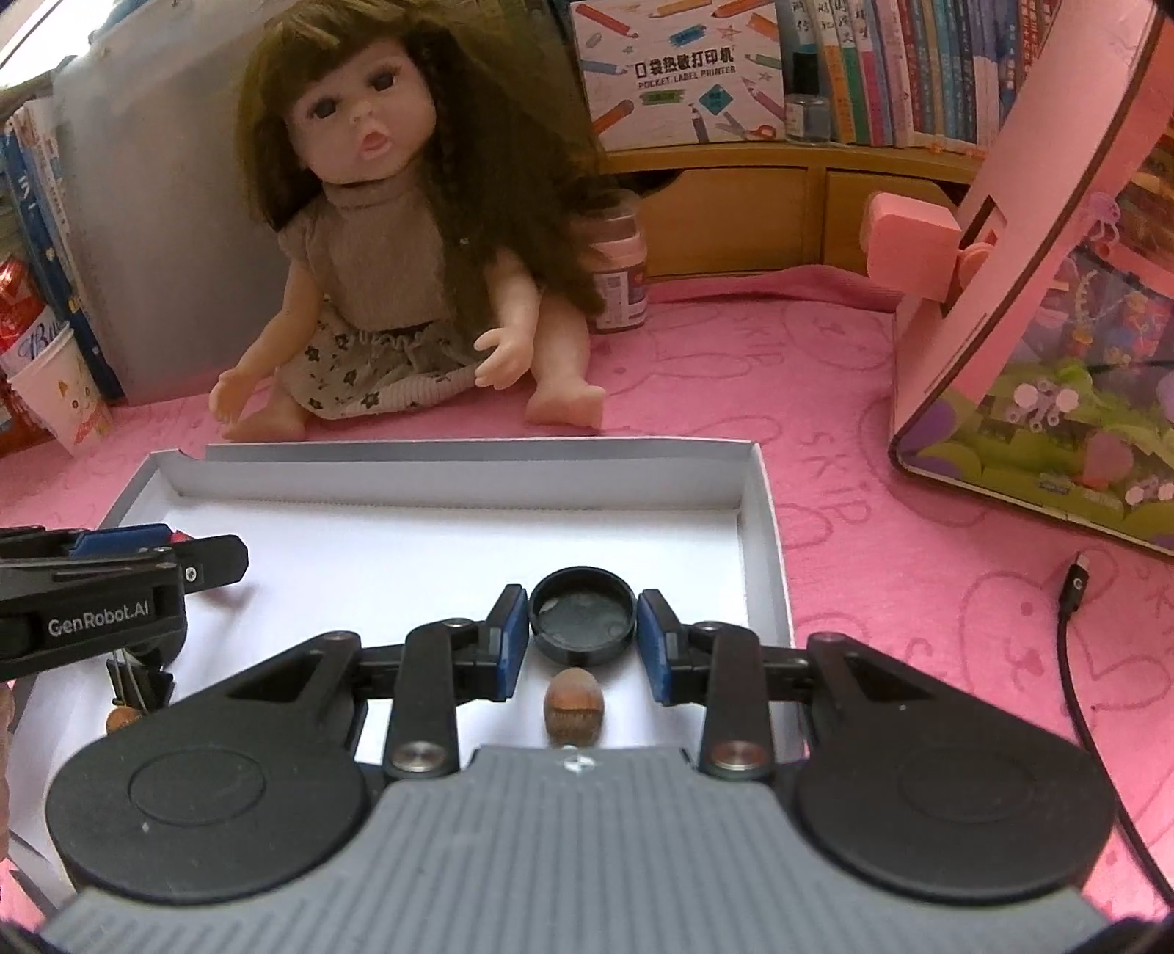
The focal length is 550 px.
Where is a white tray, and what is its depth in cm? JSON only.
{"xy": [381, 538], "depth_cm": 21.1}
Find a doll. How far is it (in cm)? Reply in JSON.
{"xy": [422, 157], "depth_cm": 21.2}
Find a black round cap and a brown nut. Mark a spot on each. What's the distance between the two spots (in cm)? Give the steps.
Black round cap: at (580, 610), depth ≈ 15.7 cm
Brown nut: at (572, 707), depth ≈ 14.1 cm
Difference in the image plane ≈ 2.4 cm
Depth difference = 15.7 - 14.1 = 1.6 cm
Straight-line distance = sqrt(difference in the image plane^2 + depth difference^2) = sqrt(2.4^2 + 1.6^2) = 2.9 cm
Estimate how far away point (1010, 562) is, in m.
0.161
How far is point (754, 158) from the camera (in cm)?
26.9
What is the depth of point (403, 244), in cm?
23.5
